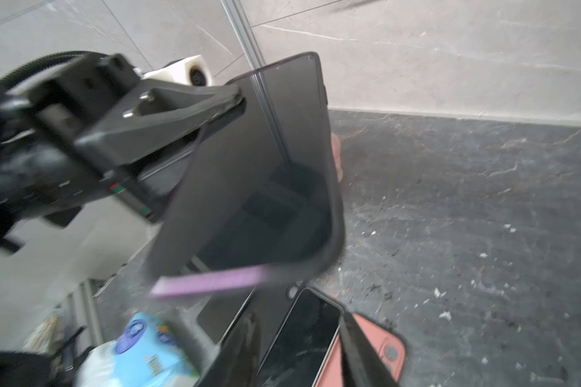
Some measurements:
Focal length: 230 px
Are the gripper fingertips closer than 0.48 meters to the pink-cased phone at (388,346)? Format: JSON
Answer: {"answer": true}
